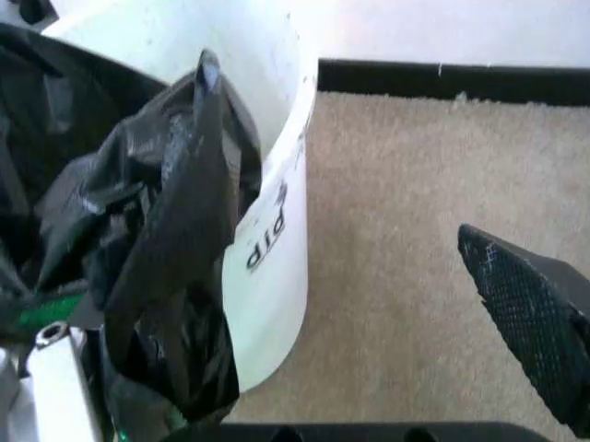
Q: If I'm looking through this camera, how far away is the surface at (377, 234)? Answer in centimetres.
A: 43.5
Q: How much farther into the scene does the surface at (482, 110) lie than the surface at (277, 96)? Answer in centimetres.
A: 24.3
Q: What's the depth to the surface at (476, 212)? Answer in centimetres.
A: 43.0
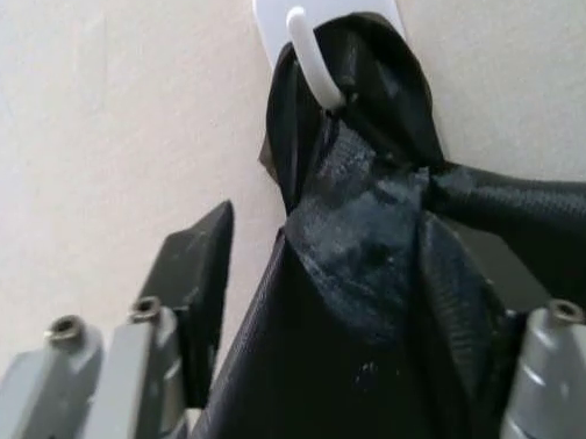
Q: If I'm looking through this camera, how far away is the white wall hook at (314, 54)? Answer in centimetres.
A: 10.5
Q: What's the depth to the surface at (543, 247)? Answer in centimetres.
A: 10.0
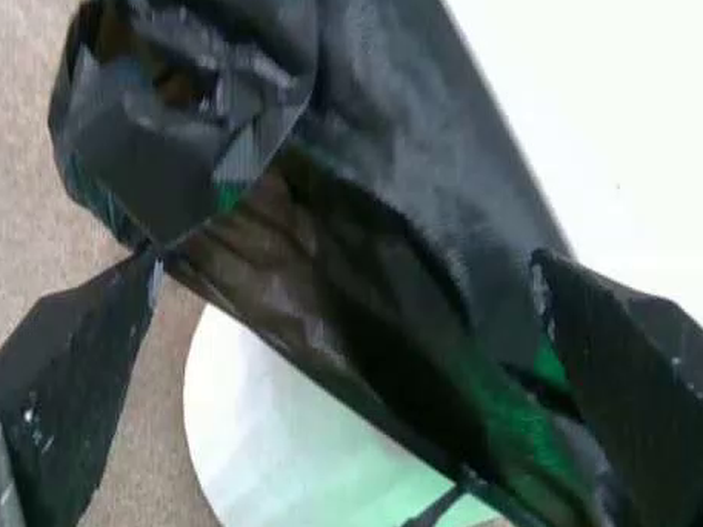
Q: If I'm looking through this camera, how far away is the trash bin at (283, 486)? Answer in centimetres.
A: 31.4
Q: What's the depth to the surface at (174, 344)? Answer in centimetres.
A: 40.7
